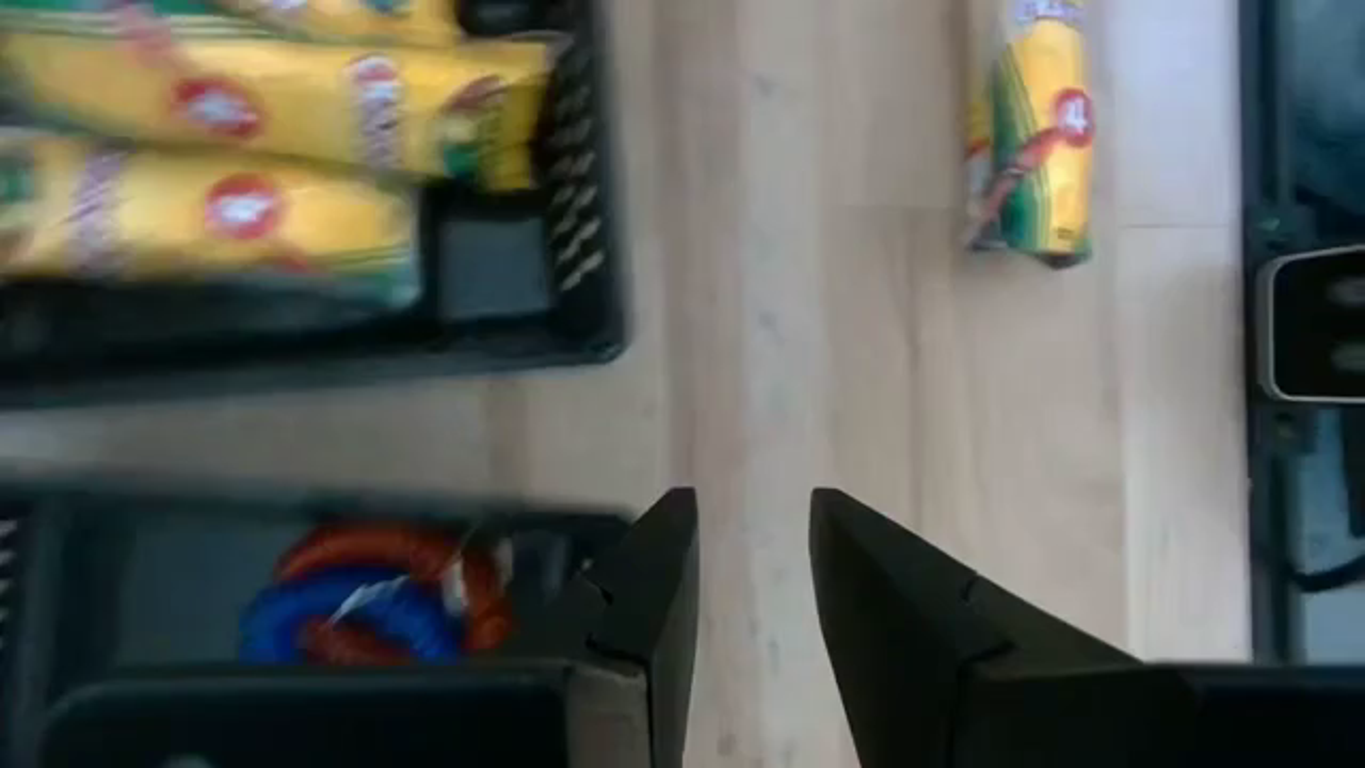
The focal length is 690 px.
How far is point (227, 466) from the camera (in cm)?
17.2
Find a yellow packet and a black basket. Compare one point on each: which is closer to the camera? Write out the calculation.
Yellow packet: at (116, 214), depth ≈ 14.2 cm
Black basket: at (519, 308), depth ≈ 18.0 cm
Compare the depths: 14.2 < 18.0
Answer: yellow packet
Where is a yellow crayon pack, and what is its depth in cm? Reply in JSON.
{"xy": [158, 71], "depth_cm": 12.5}
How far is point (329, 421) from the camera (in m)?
0.17
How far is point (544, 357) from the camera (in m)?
0.13
